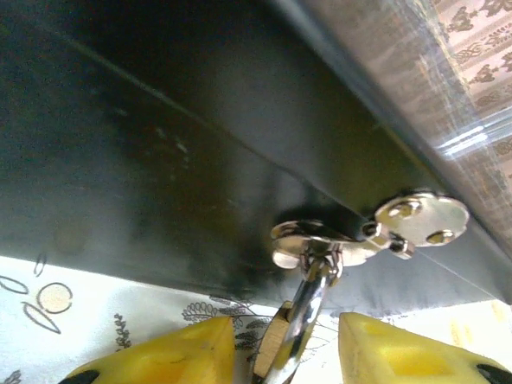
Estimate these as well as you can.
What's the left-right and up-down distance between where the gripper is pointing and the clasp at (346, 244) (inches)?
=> Right: 0.5 inches, up: 1.2 inches
